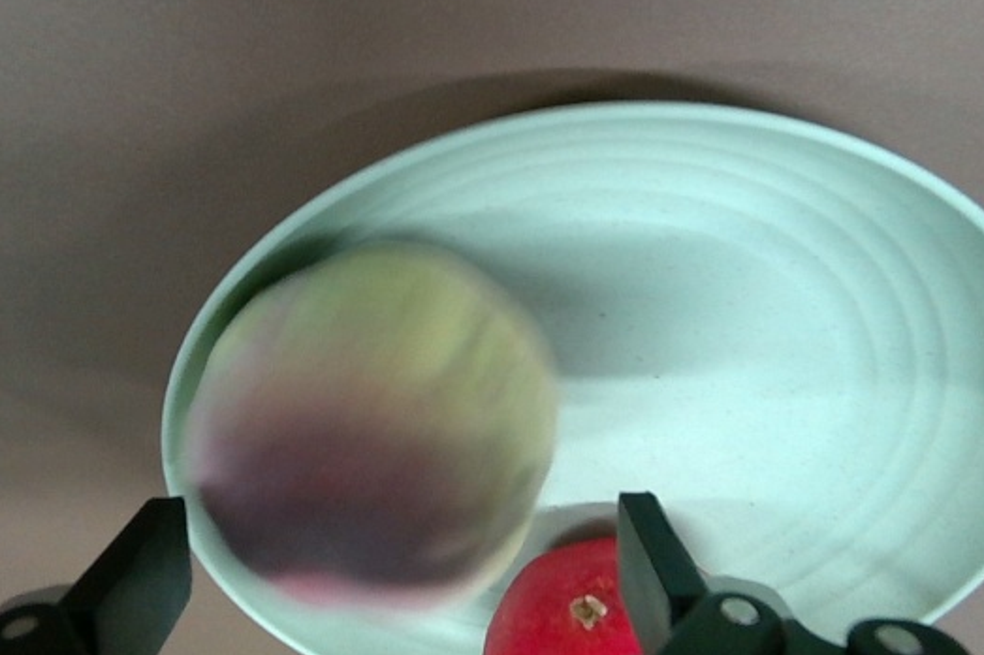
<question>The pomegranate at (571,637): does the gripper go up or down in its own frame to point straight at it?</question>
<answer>Down</answer>
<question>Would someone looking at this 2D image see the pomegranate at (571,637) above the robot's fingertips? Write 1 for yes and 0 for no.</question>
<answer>0</answer>
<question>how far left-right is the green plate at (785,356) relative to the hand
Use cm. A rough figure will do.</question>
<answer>Right 10 centimetres</answer>
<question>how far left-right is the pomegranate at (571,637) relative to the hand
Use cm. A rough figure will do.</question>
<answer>Right 4 centimetres</answer>
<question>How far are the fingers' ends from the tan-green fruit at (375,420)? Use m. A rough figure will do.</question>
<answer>0.04 metres</answer>
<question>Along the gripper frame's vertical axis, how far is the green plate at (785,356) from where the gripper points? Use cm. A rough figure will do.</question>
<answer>Up 3 centimetres</answer>
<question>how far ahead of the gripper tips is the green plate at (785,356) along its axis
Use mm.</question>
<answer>25 millimetres</answer>
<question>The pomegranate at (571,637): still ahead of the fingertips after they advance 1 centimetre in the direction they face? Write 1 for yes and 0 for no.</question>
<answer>1</answer>
